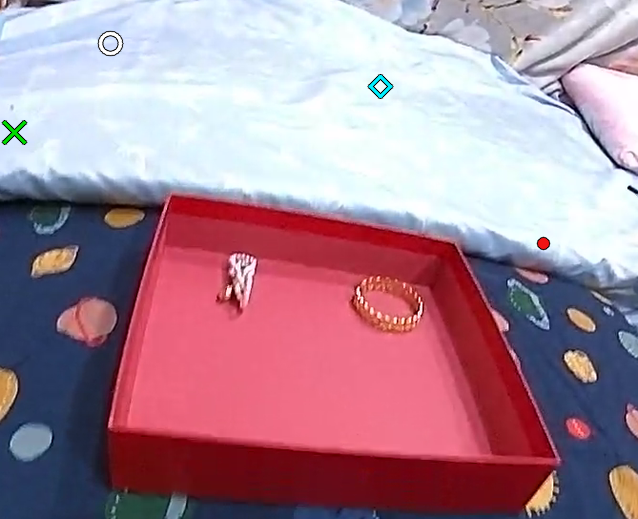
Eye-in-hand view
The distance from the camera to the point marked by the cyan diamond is 0.929 m.
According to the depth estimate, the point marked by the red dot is 0.601 m from the camera.
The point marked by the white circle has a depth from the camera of 0.796 m.
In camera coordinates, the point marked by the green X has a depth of 0.503 m.
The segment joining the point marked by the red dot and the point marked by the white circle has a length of 0.656 m.
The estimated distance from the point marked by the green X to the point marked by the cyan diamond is 0.593 m.
